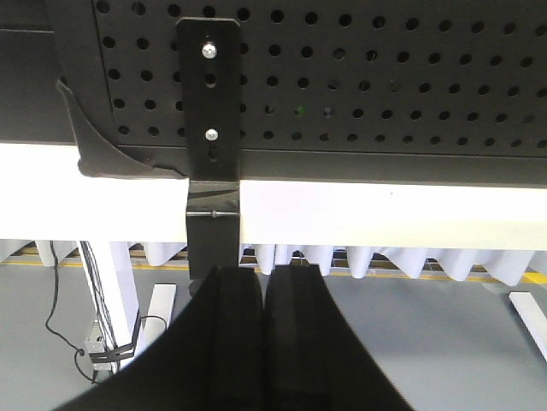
**Question:** Give an estimate of the distance between the spot at pixel [202, 19] and the spot at pixel [297, 37]. In mm, please.
**Answer:** 49mm

**Question:** Which is more close to camera, the spot at pixel [108, 159] or the spot at pixel [202, 19]?
**Answer:** The spot at pixel [202, 19]

**Question:** What depth does the camera see the spot at pixel [297, 37] at? In mm, please.
**Answer:** 216mm

**Question:** closest to cam between the spot at pixel [489, 368] and the spot at pixel [373, 114]?
**Answer:** The spot at pixel [373, 114]

**Question:** How far do you reckon the spot at pixel [108, 159] is from the spot at pixel [63, 231]? In mm, please.
**Answer:** 50mm

**Question:** What's the depth of the spot at pixel [339, 241] in this frame? In mm, please.
**Answer:** 259mm

**Question:** How far into the scene is the spot at pixel [63, 231], counting from the camera? In mm, please.
**Answer:** 252mm

